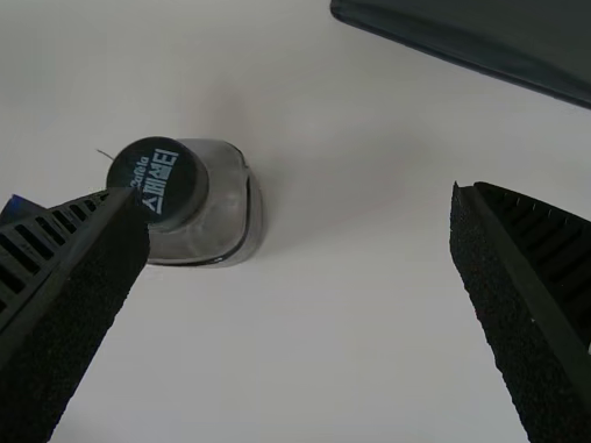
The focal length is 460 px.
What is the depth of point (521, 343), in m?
0.08
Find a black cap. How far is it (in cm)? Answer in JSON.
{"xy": [156, 165], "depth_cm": 18.9}
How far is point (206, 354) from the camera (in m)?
0.32
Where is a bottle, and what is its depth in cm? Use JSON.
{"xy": [203, 204], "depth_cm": 19.7}
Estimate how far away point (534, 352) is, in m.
0.07
